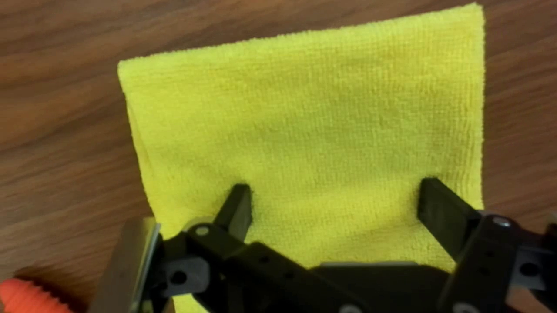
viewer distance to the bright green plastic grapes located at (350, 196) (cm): Bright green plastic grapes not visible.
estimated depth of the cloth located at (304, 117) (cm): 14.4
